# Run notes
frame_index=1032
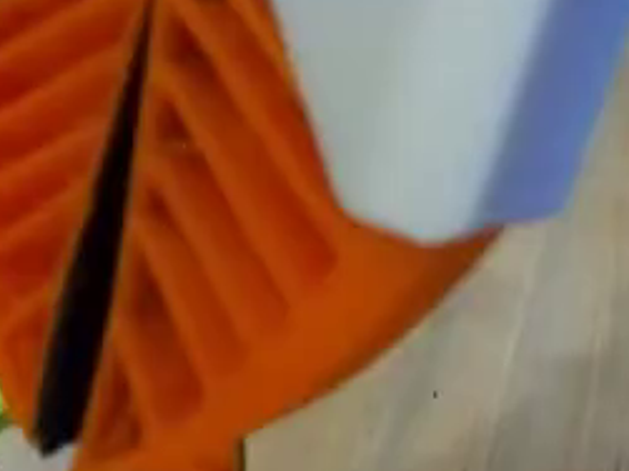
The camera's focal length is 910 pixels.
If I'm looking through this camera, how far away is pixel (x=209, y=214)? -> 120 mm
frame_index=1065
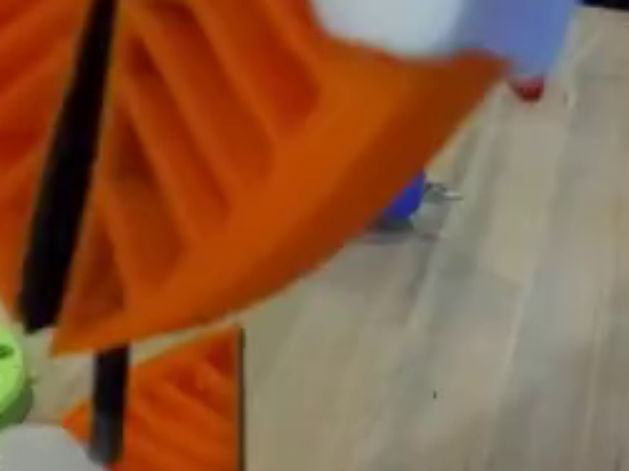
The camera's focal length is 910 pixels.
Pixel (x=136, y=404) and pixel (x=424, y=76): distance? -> 67 mm
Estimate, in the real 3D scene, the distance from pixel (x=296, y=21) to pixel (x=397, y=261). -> 425 mm
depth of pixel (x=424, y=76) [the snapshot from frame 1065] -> 101 mm
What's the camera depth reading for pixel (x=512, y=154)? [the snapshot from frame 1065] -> 654 mm
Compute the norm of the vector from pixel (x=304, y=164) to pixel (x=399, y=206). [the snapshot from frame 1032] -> 16 mm
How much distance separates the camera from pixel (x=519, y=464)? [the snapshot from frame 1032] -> 397 mm
